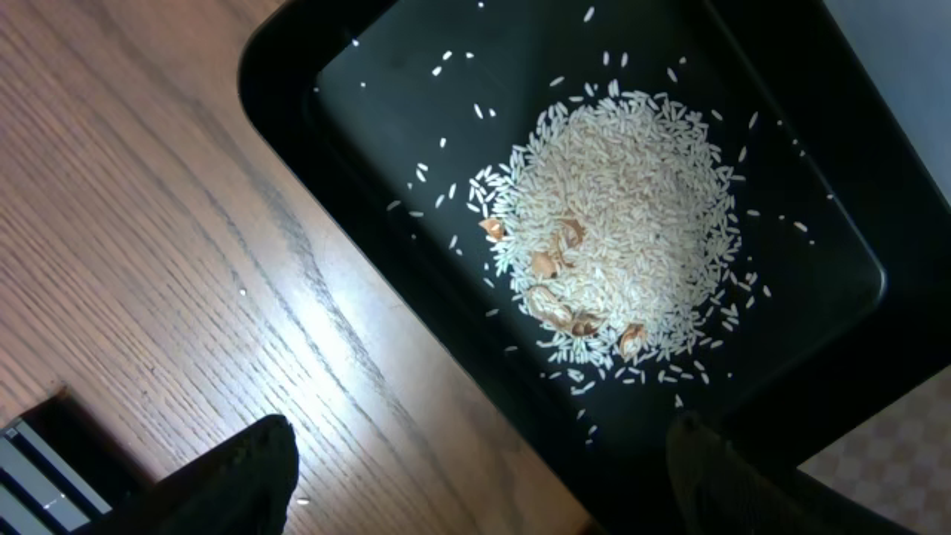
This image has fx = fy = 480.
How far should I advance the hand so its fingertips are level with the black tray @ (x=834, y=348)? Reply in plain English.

Along where the gripper points, the separation between its tips and the black tray @ (x=834, y=348) is 12.2 centimeters.

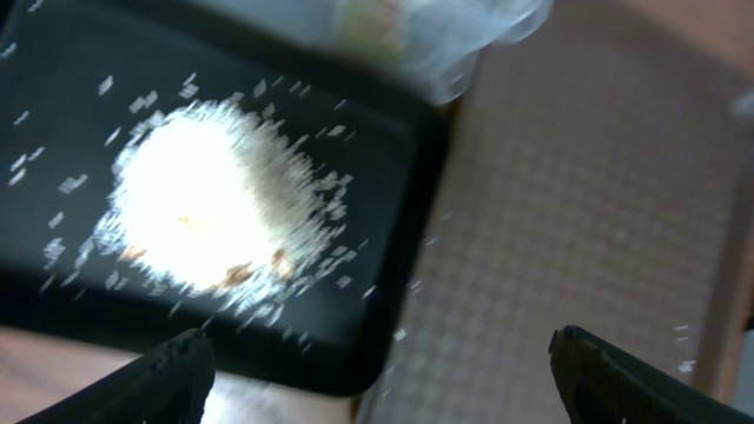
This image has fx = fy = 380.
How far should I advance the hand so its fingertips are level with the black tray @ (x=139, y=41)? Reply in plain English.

Along where the gripper points, the separation between its tips and the black tray @ (x=139, y=41) is 18.0 centimeters.

